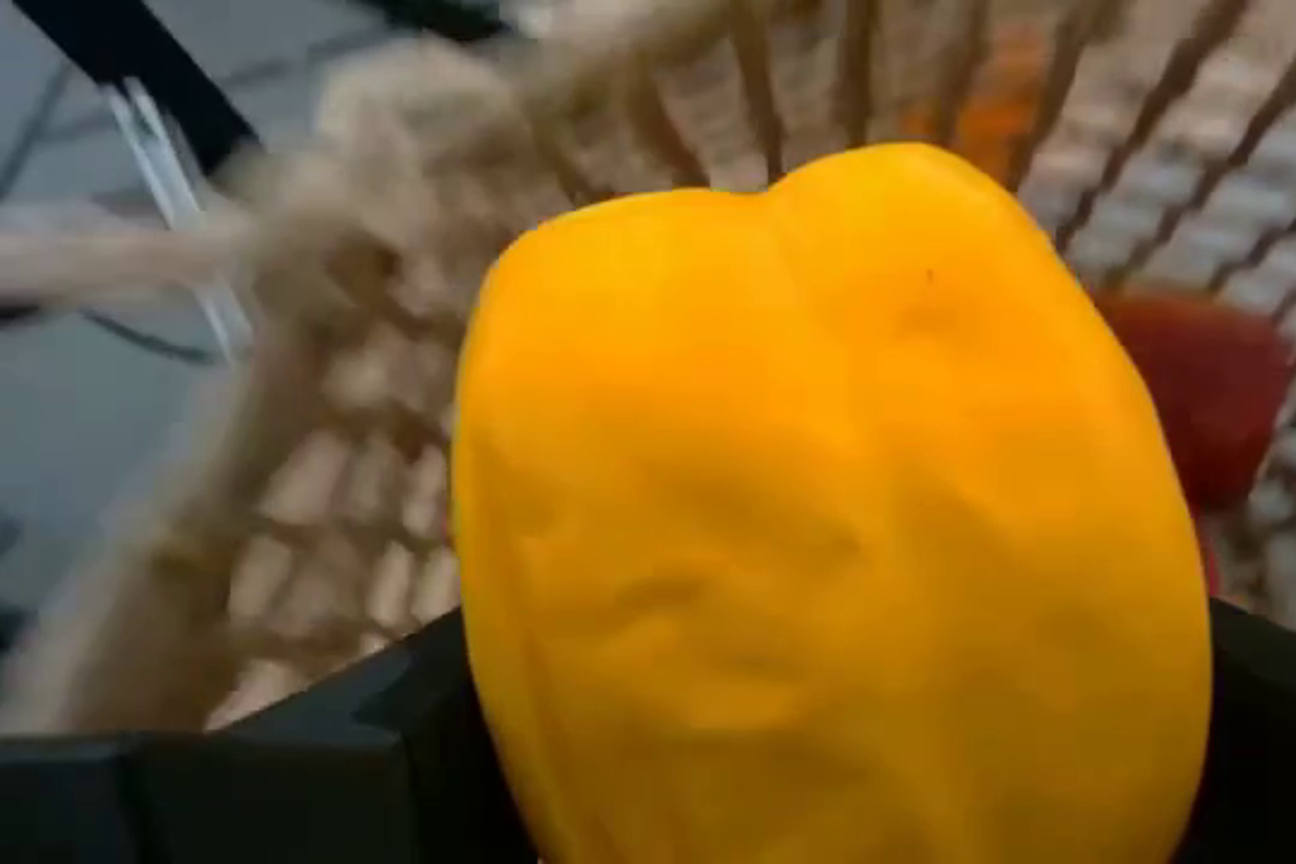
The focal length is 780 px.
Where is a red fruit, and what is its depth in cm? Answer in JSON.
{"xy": [1208, 351], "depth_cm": 23.3}
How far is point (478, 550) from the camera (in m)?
0.065
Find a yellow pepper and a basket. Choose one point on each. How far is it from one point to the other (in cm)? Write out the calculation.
Yellow pepper: pixel (834, 598), depth ≈ 6.1 cm
Basket: pixel (1251, 164), depth ≈ 19.6 cm
Gap in the image plane ≈ 14.4 cm
Depth gap = 19.6 - 6.1 = 13.5 cm
Total distance = √(gap in the image plane² + depth gap²) = √(14.4² + 13.5²) = 19.7 cm
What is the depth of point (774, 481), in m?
0.061
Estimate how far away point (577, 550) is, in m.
0.062
